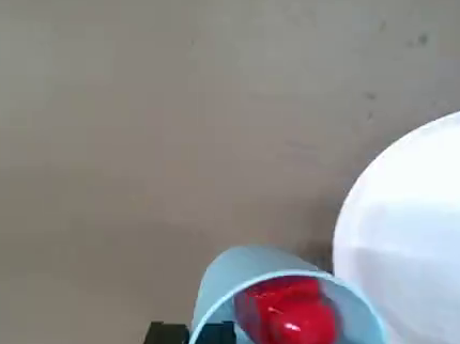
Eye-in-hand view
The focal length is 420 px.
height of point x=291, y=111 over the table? 0.0in
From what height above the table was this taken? 11.4in
